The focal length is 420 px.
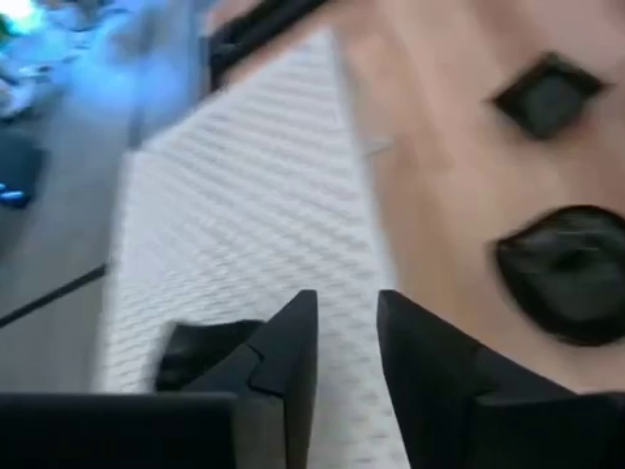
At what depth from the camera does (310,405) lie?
0.09 m

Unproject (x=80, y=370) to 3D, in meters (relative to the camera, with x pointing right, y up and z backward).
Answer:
(-1.073, -0.628, -1.922)

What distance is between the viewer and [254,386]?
0.06 meters

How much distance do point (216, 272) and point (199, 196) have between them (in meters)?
0.07

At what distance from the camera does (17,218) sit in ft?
9.86

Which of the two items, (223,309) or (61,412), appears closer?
(61,412)

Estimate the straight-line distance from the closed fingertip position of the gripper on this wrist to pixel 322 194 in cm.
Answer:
13.9

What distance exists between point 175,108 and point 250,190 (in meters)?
2.36

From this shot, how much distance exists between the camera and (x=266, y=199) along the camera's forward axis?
0.872ft

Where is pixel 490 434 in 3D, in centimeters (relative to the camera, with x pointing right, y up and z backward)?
(2.3, -2.5, -5.3)

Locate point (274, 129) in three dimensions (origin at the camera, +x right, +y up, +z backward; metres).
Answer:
(-0.026, 0.072, -0.289)

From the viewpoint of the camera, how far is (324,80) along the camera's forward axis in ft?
0.92

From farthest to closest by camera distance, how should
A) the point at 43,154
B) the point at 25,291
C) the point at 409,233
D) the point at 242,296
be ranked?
the point at 43,154 → the point at 25,291 → the point at 409,233 → the point at 242,296

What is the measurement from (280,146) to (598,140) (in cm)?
23.1

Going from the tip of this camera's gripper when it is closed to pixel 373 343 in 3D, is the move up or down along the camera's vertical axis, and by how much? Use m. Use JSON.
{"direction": "down", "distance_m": 0.029}

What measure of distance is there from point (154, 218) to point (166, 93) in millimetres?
2487

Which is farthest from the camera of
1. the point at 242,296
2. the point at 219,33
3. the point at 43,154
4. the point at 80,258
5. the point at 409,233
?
the point at 43,154

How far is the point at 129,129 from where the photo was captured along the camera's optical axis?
2.61 m

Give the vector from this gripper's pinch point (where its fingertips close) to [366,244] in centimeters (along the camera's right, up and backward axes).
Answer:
(1.7, 1.5, -10.3)

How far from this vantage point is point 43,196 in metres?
2.93

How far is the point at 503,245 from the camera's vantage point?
288mm

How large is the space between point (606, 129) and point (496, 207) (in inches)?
3.65

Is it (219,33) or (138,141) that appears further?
(138,141)

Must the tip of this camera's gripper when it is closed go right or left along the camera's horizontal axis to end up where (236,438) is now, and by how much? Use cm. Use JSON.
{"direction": "left", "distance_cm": 1.6}

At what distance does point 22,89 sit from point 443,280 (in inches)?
177.29

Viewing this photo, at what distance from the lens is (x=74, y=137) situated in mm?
3040

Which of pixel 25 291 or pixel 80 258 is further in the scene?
pixel 25 291
